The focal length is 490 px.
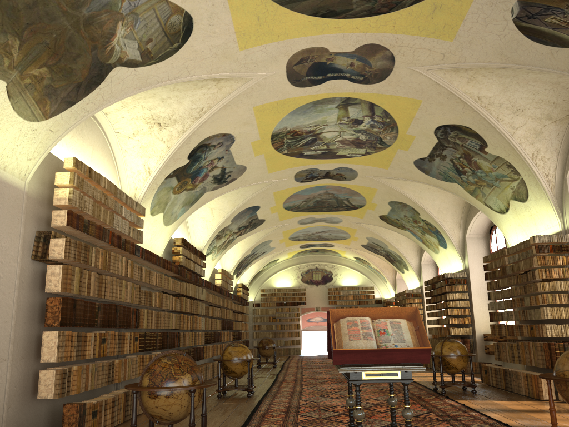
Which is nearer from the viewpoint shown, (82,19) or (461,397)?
(82,19)

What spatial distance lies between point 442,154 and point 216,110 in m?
6.98

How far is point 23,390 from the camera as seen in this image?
807 cm

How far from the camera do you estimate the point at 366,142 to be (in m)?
15.4

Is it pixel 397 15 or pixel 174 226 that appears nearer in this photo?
pixel 397 15

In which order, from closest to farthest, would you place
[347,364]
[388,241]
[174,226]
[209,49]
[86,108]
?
[347,364] → [86,108] → [209,49] → [174,226] → [388,241]

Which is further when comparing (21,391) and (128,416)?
(128,416)

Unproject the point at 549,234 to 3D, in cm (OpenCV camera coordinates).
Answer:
(698, 29, 1296)

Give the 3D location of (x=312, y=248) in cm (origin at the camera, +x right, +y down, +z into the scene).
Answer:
(198, 183, 3552)

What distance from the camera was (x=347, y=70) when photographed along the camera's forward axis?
11303 mm

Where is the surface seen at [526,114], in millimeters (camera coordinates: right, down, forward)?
(5707, -2558, 11619)

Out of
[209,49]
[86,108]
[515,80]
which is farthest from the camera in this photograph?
[515,80]

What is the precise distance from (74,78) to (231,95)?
13.6 ft

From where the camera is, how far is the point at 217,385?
1633 centimetres

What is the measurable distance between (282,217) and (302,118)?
11126 mm

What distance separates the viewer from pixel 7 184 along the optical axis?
7657 millimetres

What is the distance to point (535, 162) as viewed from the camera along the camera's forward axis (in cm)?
1225

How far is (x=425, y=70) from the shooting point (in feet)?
35.9

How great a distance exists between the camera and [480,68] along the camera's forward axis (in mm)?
10395

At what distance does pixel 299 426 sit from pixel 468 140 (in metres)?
8.71

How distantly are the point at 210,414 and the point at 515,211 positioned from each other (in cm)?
1012

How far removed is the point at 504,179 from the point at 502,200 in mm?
1145

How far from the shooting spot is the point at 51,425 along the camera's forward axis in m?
8.92
